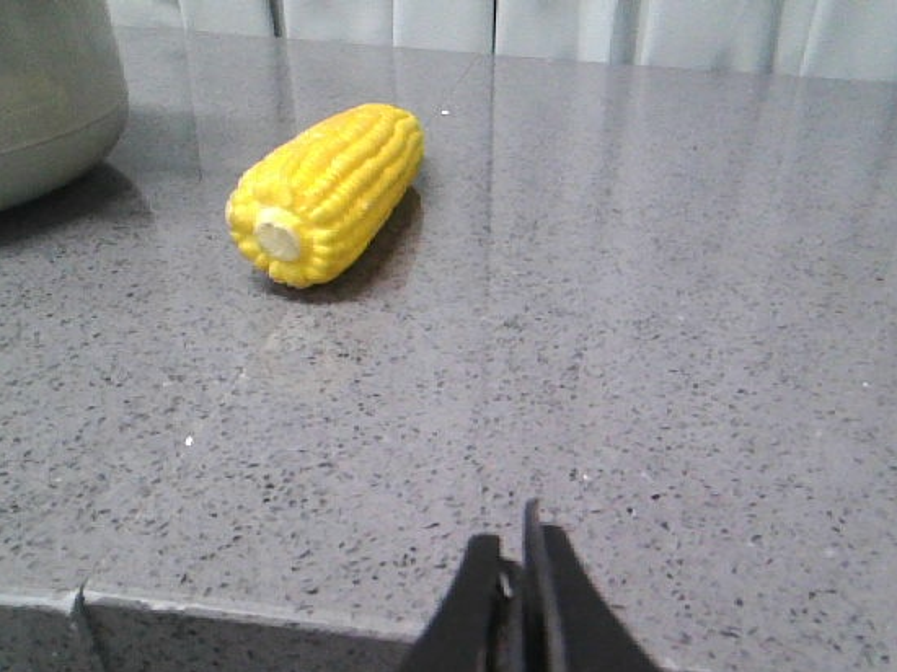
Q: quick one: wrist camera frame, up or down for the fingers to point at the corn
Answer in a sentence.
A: Move the hand up.
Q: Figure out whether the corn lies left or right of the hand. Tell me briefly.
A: Left, no doubt.
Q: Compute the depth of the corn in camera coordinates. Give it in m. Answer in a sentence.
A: It's roughly 0.291 metres from the lens.
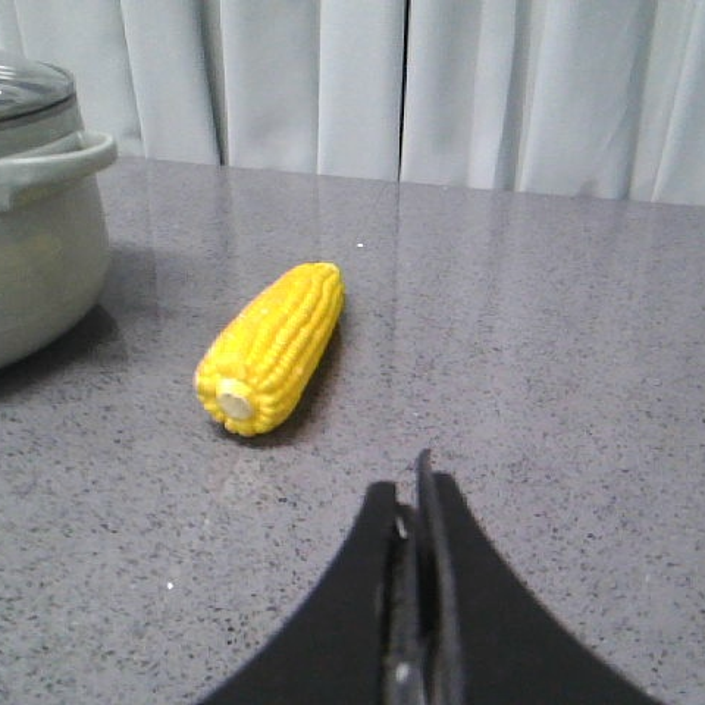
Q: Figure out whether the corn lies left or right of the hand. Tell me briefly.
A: Left, no doubt.
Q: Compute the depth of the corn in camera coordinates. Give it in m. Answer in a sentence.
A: It's roughly 0.342 metres from the lens.
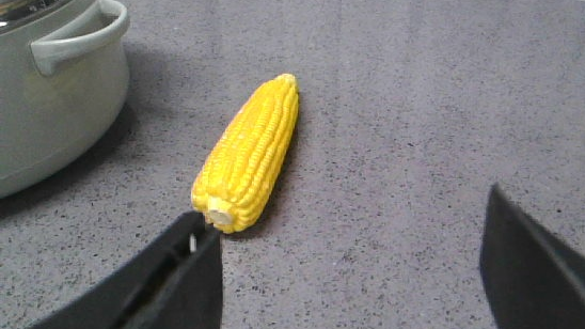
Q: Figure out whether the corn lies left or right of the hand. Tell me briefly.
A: Left, no doubt.
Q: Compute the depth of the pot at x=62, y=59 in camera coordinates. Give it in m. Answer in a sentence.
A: It's roughly 0.341 metres from the lens.
